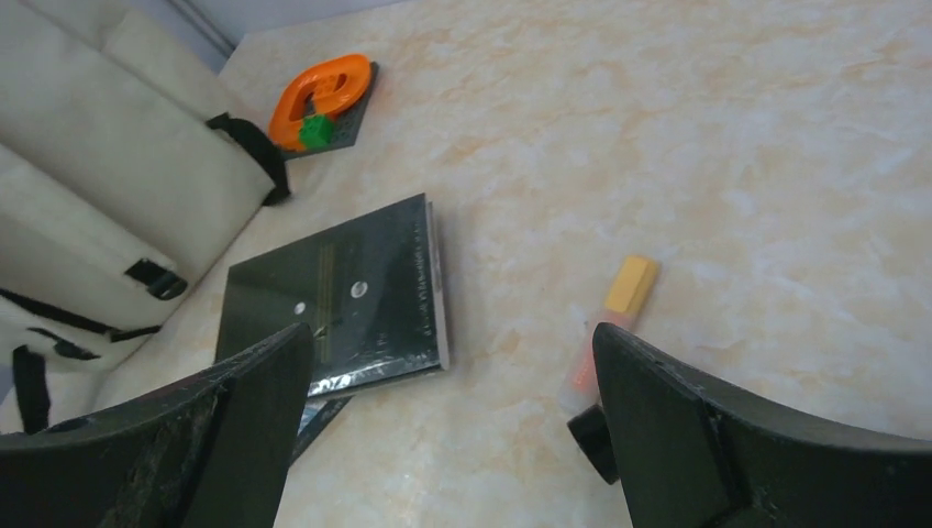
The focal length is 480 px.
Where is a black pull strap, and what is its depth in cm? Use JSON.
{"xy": [244, 132], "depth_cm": 51.1}
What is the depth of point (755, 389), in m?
0.27
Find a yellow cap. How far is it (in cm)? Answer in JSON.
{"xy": [635, 277], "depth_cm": 31.4}
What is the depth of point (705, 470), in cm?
8.1
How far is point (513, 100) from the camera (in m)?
0.47
